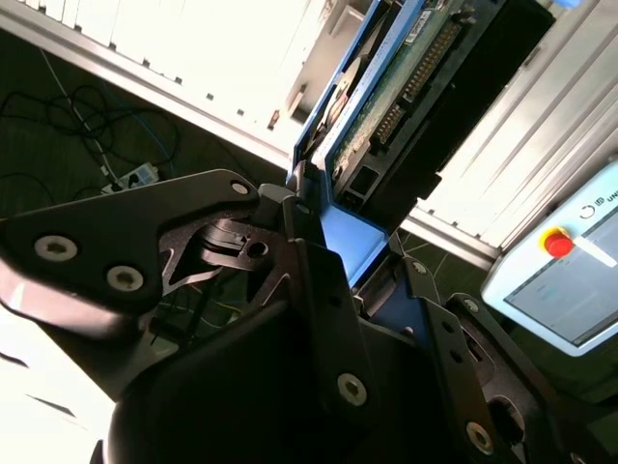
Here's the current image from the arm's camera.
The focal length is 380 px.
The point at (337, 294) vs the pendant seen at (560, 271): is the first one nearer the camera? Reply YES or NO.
YES

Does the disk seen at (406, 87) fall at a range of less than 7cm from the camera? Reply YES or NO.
NO

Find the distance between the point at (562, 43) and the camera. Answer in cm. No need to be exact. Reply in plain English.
The range from the camera to the point at (562, 43) is 41cm.

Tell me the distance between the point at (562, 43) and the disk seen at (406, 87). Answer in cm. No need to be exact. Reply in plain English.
From the point at (562, 43) to the disk seen at (406, 87) it is 41cm.

